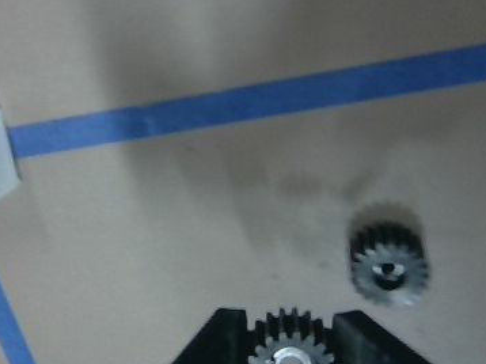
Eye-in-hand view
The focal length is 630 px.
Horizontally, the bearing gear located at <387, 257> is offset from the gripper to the right.
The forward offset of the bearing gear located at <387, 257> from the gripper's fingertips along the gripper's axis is 1.8 centimeters.
